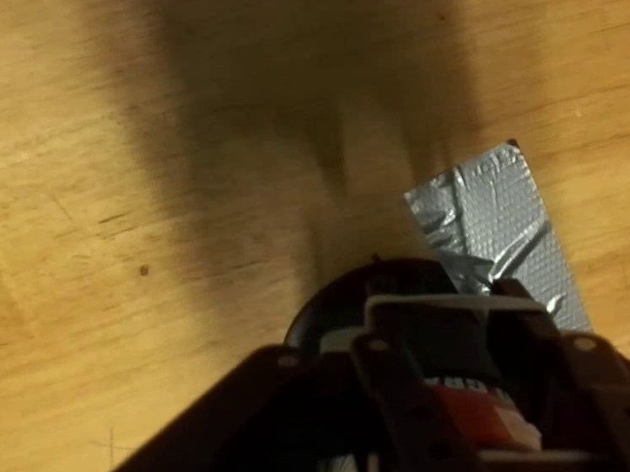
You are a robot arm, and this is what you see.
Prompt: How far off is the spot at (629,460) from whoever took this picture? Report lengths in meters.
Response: 0.085 m.

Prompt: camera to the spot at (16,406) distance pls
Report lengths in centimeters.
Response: 26.6 cm.

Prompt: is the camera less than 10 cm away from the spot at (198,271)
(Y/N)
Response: N.

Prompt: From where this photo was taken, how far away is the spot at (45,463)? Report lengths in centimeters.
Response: 27.6 cm.

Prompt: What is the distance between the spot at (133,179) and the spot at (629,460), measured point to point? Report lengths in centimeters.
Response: 19.5 cm.

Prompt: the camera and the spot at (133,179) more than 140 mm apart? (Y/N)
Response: Y.

